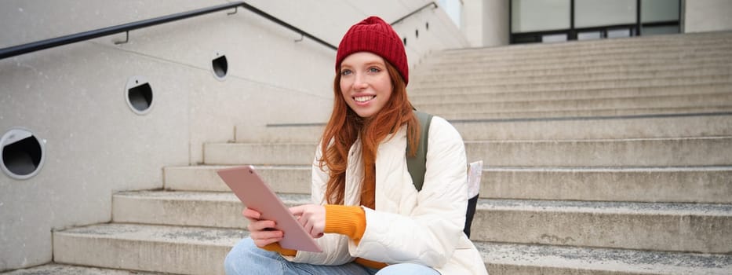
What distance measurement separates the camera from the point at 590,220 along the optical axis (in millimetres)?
2127

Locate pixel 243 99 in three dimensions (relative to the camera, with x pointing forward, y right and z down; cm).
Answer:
(396, -100, -31)

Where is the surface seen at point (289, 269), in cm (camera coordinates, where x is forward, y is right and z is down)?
(126, -20, 34)

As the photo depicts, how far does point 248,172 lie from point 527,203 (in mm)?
1813

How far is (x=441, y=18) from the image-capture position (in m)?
10.2

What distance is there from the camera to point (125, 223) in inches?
108

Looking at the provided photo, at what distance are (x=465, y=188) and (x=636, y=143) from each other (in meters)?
1.93

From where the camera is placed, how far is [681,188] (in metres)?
2.33

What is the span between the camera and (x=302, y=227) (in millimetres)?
1048

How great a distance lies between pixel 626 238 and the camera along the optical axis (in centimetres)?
208

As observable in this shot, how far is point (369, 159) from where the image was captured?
137 cm

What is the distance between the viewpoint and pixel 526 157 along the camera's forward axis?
291cm

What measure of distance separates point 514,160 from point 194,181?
6.53 ft

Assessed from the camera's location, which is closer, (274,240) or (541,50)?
(274,240)

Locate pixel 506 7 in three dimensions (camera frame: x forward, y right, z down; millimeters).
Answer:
(16125, 4668, -4316)

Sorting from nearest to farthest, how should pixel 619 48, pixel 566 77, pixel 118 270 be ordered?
1. pixel 118 270
2. pixel 566 77
3. pixel 619 48

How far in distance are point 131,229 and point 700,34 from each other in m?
7.81

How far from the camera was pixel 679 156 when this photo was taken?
2.66m

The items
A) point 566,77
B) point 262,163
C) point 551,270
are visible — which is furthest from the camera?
point 566,77

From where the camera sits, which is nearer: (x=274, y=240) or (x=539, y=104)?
(x=274, y=240)

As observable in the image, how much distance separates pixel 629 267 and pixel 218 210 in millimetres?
1959

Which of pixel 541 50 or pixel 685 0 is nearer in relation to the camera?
pixel 541 50

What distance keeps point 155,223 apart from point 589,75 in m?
4.74
